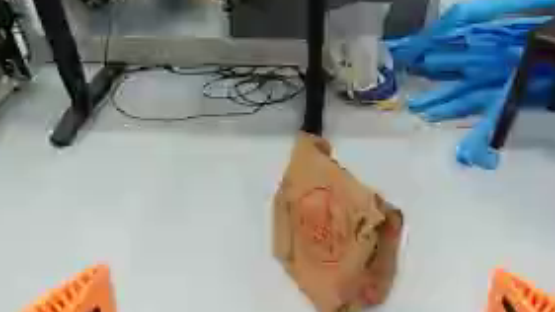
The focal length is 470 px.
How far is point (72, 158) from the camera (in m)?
1.607
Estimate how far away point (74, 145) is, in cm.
165.7
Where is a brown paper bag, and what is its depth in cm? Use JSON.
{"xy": [336, 232], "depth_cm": 108.9}
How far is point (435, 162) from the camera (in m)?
1.598
